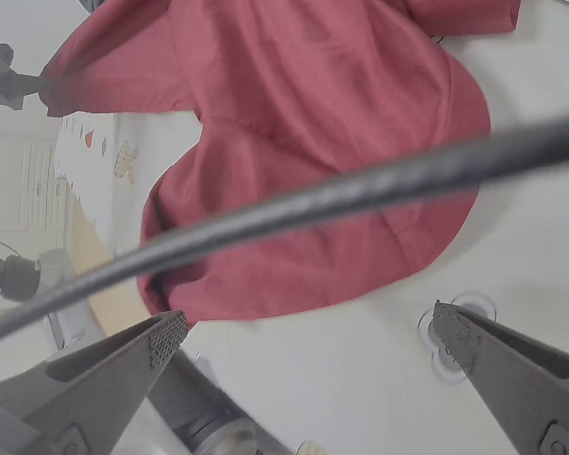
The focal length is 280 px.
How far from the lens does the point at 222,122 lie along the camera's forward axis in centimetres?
17.1

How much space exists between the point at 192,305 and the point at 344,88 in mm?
168

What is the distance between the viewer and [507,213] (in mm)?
108

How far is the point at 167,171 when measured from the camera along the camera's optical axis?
20.1cm

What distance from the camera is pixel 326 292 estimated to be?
158 millimetres

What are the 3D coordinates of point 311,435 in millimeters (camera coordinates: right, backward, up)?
(18, -199, -168)

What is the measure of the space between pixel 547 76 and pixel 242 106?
180 millimetres

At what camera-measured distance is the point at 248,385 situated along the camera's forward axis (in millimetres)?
241

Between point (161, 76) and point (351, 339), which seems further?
point (161, 76)

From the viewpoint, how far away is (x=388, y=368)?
15.4cm

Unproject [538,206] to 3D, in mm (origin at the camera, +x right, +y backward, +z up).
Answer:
(117, -98, 5)

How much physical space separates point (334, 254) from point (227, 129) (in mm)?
102

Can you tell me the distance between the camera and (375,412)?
0.162 m

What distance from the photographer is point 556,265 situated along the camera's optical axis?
0.095m

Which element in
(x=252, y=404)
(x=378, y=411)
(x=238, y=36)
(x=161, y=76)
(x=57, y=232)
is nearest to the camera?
(x=378, y=411)

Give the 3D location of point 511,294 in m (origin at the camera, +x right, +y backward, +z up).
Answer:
(0.108, -0.110, -0.037)

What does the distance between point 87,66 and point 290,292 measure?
1.387ft

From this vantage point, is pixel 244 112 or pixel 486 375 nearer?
pixel 486 375

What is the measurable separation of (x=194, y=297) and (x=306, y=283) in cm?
8.3

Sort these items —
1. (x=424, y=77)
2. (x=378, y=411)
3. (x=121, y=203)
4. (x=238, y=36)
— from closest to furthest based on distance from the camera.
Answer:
(x=424, y=77), (x=378, y=411), (x=238, y=36), (x=121, y=203)

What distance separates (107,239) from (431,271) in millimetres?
528

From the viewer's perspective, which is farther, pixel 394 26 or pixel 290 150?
pixel 290 150

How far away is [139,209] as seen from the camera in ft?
1.191
